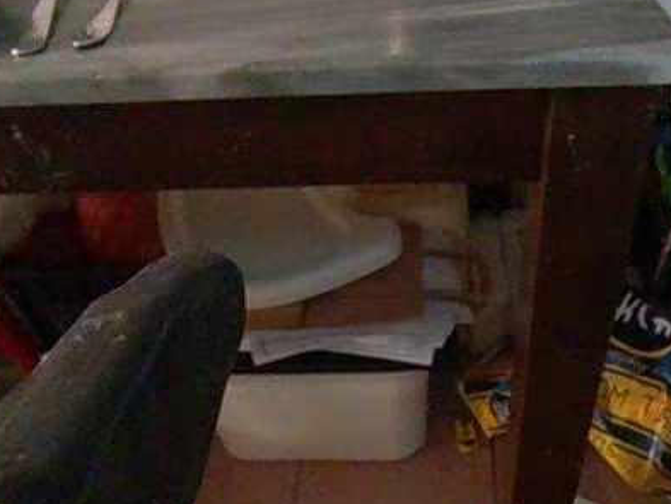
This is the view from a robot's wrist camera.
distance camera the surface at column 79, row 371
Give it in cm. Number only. 7.0
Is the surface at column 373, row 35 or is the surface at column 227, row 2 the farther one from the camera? surface at column 227, row 2
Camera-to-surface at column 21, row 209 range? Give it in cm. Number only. 110.8
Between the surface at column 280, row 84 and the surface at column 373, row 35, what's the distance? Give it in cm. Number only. 5.7
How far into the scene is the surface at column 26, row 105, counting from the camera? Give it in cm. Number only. 36.3
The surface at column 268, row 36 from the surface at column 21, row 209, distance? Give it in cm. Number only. 86.2
